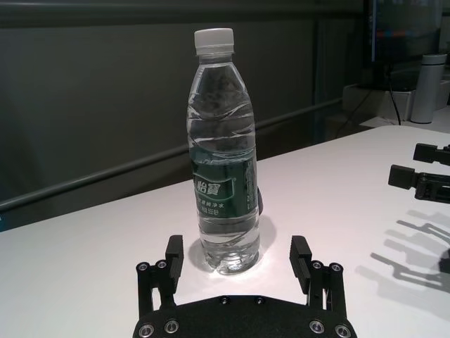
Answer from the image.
Which is closer: the white flask, the bottle? bottle
Tell me the actual length of the bottle. Use centimeters. 22.7
How much jaw opening does the bottle require? Use centimeters. 6.0
How long is the white flask, measured along its longest visible side? Use centimeters. 21.3
